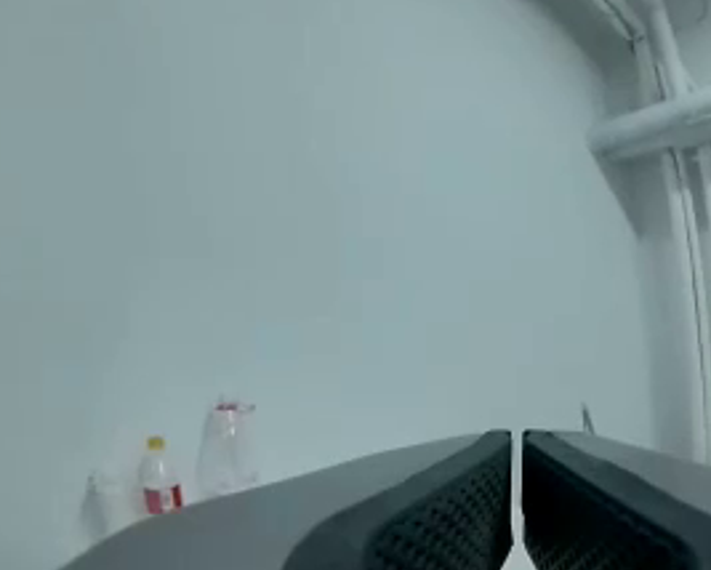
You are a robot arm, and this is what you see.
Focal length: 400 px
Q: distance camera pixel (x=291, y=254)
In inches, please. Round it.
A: 37 inches
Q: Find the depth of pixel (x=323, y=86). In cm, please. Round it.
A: 100 centimeters
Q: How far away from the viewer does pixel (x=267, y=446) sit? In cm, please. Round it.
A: 86 centimeters
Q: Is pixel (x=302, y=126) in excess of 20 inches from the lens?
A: yes
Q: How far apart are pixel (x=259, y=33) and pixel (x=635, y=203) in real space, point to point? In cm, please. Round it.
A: 212 centimeters
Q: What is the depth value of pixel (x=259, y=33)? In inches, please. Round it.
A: 36 inches
